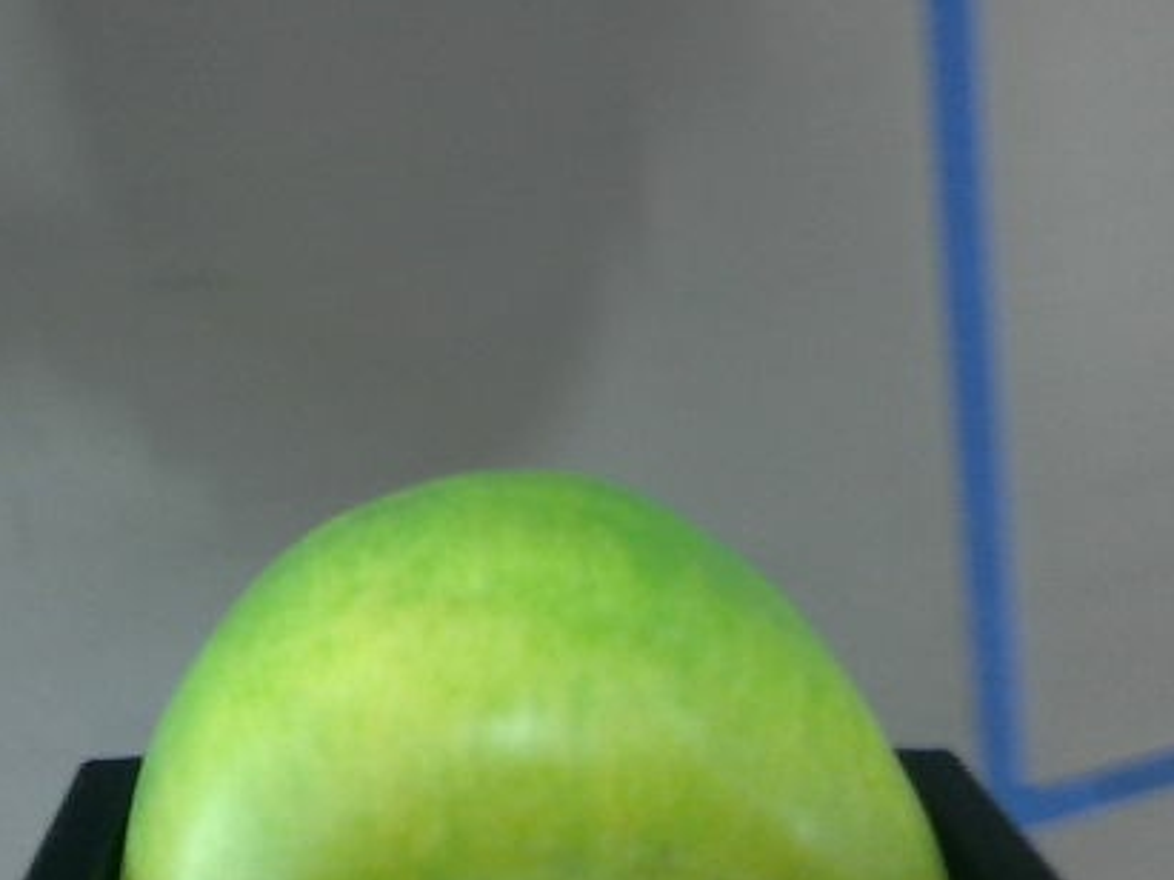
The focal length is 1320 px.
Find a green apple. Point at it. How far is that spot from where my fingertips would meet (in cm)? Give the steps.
Where the fingertips would meet: pixel (510, 794), depth ≈ 16.0 cm
Green apple: pixel (509, 741), depth ≈ 11.6 cm
Forward = object depth − fingertip depth = 11.6 − 16.0 = -4.4 cm
Right of the fingertips ≈ -0.3 cm
Down from the fingertips ≈ -2.1 cm
Straight-line distance = √(forward² + right² + down²) = √((-4.4)² + (-0.3)² + (-2.1)²) = 4.9 cm
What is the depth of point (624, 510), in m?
0.141
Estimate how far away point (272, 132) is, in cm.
22.4
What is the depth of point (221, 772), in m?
0.121
